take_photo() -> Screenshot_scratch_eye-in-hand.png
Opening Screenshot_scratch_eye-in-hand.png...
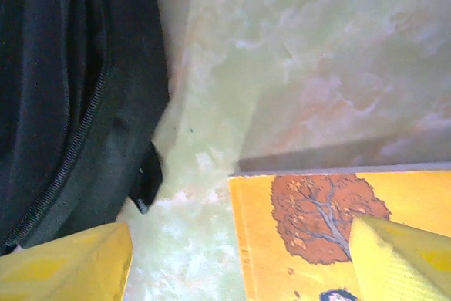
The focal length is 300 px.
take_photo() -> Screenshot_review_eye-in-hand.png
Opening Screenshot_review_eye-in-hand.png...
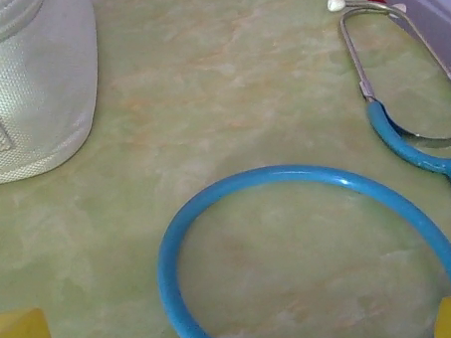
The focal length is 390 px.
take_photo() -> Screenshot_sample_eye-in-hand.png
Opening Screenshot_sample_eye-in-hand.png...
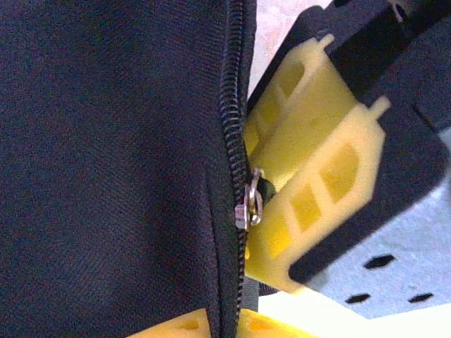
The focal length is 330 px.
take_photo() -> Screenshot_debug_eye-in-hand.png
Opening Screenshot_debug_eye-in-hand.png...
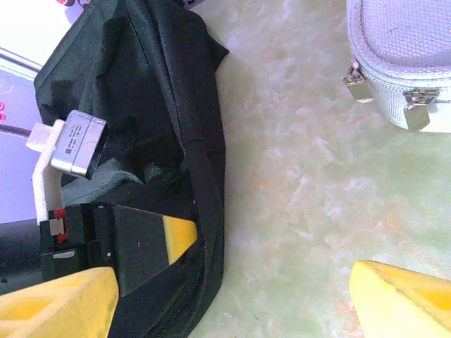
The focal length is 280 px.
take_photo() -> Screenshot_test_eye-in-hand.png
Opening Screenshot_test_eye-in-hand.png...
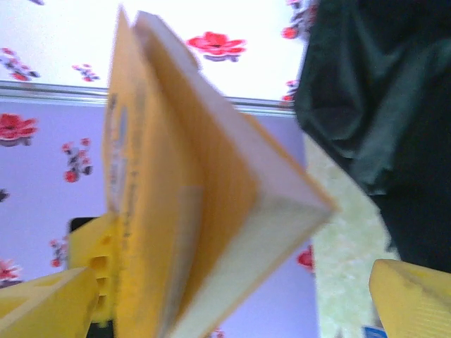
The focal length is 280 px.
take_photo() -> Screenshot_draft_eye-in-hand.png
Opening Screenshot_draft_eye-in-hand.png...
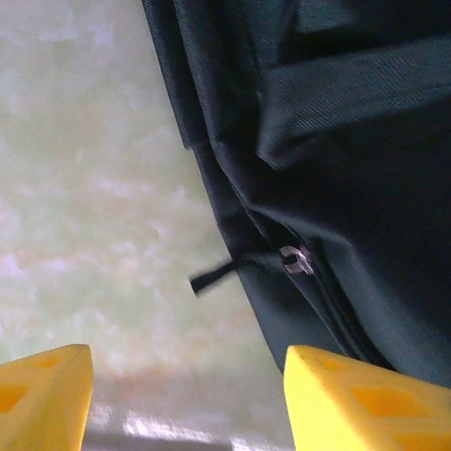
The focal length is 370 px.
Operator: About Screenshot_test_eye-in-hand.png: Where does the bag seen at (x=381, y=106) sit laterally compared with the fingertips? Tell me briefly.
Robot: Estimate: 16.5cm right.
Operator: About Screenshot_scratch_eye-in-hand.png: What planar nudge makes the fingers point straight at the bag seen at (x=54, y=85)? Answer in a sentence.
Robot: It needs 11.3cm left and 1.2cm up.
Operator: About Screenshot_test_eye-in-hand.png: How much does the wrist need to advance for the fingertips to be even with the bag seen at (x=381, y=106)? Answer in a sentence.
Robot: It's 23.0cm.
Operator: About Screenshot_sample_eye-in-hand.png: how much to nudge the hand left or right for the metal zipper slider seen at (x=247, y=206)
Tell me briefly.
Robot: Around 0.6cm right.
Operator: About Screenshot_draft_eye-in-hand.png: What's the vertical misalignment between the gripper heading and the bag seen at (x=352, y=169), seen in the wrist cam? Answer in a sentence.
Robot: That's 0.5cm up, gripper frame.
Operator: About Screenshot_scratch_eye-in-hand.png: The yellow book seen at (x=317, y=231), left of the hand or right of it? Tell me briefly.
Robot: Hmm, right.
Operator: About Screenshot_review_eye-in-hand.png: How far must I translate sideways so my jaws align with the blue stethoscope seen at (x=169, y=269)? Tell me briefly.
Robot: Best guess: 3.0cm left.
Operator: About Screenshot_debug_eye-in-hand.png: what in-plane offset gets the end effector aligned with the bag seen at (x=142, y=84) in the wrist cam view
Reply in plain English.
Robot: Needs 9.2cm left and 3.2cm up to point at the bag seen at (x=142, y=84).
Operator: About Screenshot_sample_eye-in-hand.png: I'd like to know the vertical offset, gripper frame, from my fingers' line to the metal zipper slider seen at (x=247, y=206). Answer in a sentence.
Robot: You need 3.2cm up.
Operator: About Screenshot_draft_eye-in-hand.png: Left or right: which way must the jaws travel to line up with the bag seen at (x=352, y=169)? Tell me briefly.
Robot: Should be right.
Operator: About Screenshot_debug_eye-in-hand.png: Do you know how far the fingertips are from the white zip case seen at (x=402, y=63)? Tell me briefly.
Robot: About 11.6cm.
